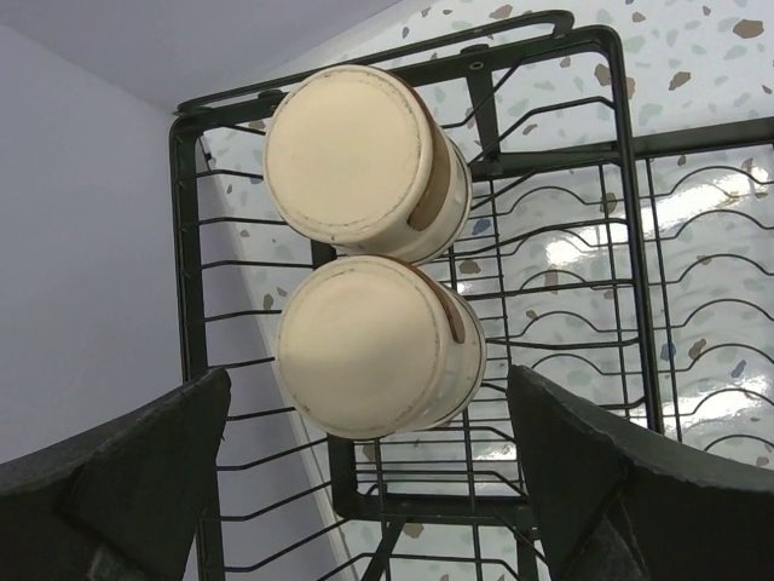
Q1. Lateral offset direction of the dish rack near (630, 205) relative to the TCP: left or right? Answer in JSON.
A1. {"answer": "right"}

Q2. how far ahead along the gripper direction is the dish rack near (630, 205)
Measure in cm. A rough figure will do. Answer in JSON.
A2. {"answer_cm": 6}

